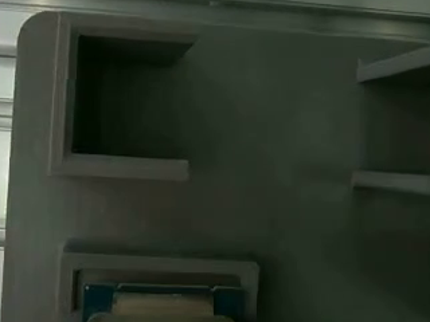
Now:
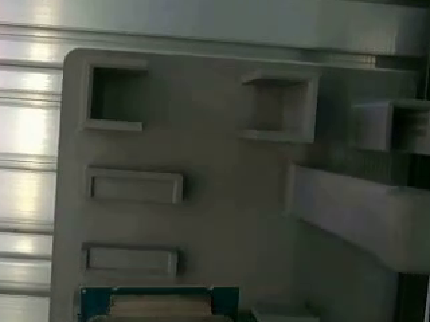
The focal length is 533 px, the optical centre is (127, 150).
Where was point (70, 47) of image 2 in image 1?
[39, 18]
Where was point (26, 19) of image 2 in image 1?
out of view
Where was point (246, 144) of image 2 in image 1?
[364, 195]
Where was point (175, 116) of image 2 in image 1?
[233, 144]
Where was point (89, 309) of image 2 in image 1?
on the gripper
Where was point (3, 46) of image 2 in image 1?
out of view
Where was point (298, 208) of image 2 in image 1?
out of view
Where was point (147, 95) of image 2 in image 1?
[181, 106]
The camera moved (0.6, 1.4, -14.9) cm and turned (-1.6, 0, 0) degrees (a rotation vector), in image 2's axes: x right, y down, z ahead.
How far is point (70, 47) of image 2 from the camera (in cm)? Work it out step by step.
Match in image 1: (39, 18)
Lens distortion: small
With the camera's turn undone = (39, 18) rotated by (1.6, 0, 0) degrees = (38, 2)
Shift in y = 2 - 47 = -45 px
Pixels from centre = 2 - 150 = -148 px
Depth = (focal length * move down - pixels from centre * move ahead) / shift = (533 * 1.4 - (-148) * (-14.9)) / (-45) = (746.2 - 2205.2) / (-45) = -1459 / (-45) = 32.4 cm
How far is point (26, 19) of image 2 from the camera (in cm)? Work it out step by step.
Match in image 1: out of view, so can't triangulate
Depth ~ 32.2 cm
